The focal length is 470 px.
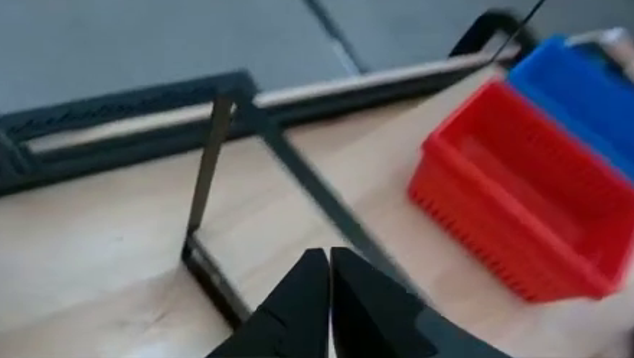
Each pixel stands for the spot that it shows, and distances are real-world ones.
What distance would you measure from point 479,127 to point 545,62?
0.408 ft

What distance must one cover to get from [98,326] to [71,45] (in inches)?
55.30

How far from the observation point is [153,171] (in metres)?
0.37

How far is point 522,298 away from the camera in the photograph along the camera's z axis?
363mm

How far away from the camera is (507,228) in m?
0.34

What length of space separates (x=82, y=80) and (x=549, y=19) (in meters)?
2.46

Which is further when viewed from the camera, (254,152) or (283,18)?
(283,18)

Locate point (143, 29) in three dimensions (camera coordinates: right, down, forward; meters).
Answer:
(-0.598, -0.512, 1.570)

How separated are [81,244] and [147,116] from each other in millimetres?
126

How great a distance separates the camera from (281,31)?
5.955 feet

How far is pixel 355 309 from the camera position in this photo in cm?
8.0

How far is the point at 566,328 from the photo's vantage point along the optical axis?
0.43 m

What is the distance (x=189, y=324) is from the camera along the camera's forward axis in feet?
1.02

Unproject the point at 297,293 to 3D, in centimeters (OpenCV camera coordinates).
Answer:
(-0.3, 2.0, 8.0)

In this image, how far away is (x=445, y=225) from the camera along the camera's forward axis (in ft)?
1.23

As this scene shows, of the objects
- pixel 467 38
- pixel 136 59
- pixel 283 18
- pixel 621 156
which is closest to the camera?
pixel 621 156

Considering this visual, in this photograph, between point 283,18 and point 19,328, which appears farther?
point 283,18

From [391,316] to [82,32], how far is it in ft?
5.52

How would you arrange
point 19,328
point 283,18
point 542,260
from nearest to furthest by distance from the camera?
1. point 19,328
2. point 542,260
3. point 283,18

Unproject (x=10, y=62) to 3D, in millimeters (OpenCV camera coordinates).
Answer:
(-909, -345, 1319)

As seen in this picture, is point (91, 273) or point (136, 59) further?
point (136, 59)

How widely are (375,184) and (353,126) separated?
0.10 meters

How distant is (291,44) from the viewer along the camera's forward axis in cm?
179.0
